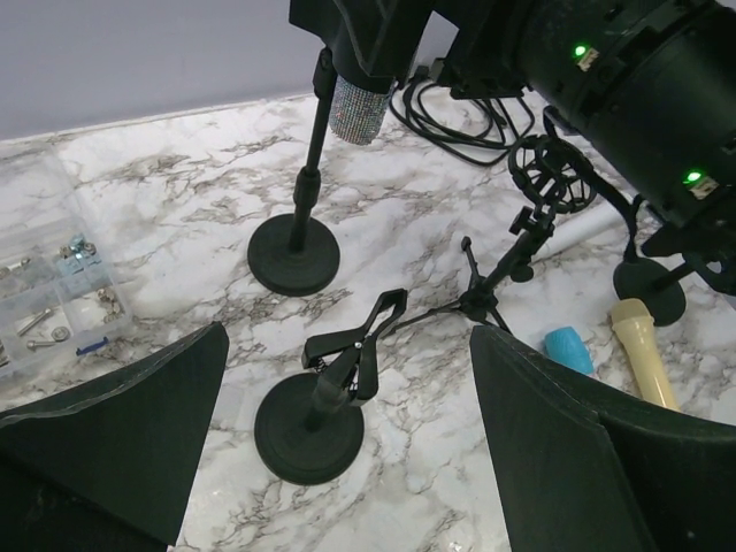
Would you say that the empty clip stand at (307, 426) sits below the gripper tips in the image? yes
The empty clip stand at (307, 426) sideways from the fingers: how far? 2.2 inches to the left
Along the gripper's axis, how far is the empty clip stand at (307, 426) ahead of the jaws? 3.6 inches
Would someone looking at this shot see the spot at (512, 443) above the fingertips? no
